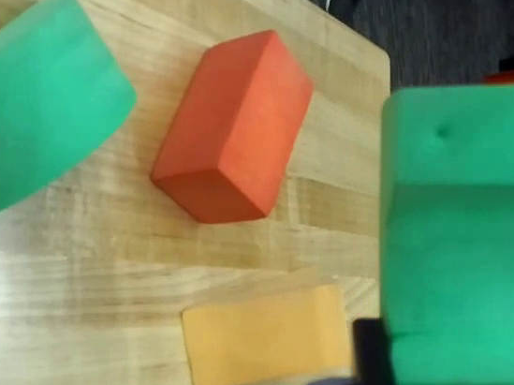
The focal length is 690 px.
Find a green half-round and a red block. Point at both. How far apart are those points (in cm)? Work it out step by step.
Green half-round: at (6, 112), depth ≈ 19.1 cm
Red block: at (234, 131), depth ≈ 26.5 cm
Gap across the image ≈ 5.3 cm
Depth gap = 26.5 − 19.1 = 7.4 cm
Total distance = √(gap across the image² + depth gap²) = √(5.3² + 7.4²) = 9.1 cm
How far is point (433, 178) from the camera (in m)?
0.139
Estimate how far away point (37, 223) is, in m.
0.235
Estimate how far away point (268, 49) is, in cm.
28.4
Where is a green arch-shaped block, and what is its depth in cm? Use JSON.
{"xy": [474, 253], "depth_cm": 15.2}
